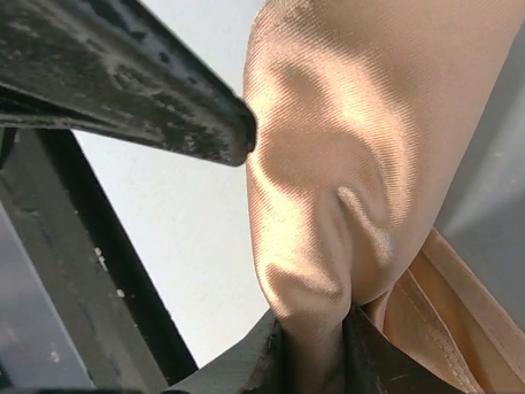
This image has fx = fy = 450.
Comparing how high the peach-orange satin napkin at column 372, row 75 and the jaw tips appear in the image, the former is higher.
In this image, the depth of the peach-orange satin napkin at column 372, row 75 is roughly 0.09 m.
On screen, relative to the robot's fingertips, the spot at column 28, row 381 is lower.
